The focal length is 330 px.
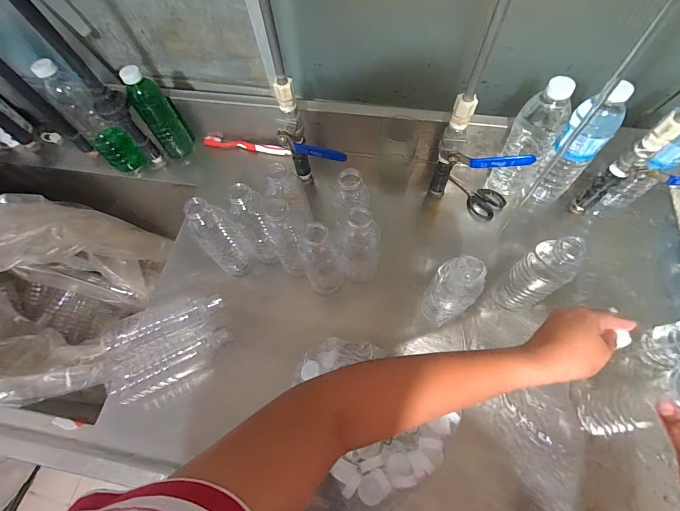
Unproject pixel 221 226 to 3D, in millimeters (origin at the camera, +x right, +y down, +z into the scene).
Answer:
(-185, -45, 522)

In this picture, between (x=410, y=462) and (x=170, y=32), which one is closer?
(x=410, y=462)

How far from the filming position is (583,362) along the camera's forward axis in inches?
12.55

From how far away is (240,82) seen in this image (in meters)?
0.742

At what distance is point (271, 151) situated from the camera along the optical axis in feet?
2.203

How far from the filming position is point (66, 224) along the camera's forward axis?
0.677m

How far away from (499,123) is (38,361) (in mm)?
892

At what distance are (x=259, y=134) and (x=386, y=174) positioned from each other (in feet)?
1.015

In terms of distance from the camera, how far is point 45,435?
0.506 meters

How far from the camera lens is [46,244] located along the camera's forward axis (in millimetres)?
646

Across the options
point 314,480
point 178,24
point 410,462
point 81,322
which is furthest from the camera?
point 81,322

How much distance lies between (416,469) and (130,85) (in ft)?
2.380

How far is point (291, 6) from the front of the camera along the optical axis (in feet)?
1.757

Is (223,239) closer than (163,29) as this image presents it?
Yes

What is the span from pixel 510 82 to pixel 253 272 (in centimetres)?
55.0

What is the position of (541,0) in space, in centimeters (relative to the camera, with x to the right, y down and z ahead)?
(31.0, -39.2, 51.0)

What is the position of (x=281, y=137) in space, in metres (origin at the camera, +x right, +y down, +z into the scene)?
(-0.089, -0.180, 0.508)

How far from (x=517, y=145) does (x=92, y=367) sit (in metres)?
0.797

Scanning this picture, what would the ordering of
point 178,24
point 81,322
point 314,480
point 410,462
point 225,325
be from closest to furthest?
point 314,480, point 410,462, point 225,325, point 178,24, point 81,322

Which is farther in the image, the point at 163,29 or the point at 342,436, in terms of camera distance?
the point at 163,29

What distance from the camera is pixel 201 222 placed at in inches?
17.82

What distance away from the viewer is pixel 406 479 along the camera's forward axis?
1.394 ft

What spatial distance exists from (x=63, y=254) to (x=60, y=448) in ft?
1.162
